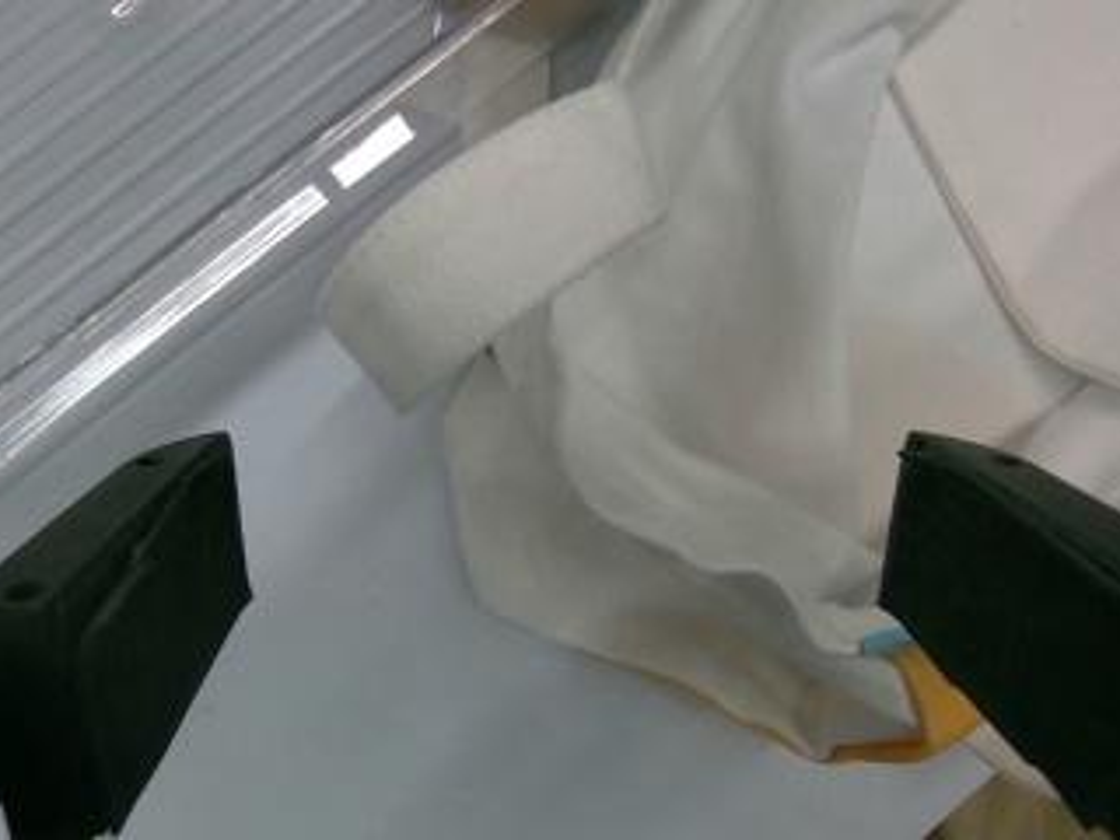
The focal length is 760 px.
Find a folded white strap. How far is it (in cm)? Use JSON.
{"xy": [488, 264], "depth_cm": 10.6}
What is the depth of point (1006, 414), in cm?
23.3
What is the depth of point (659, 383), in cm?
18.2
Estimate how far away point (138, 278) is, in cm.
19.7
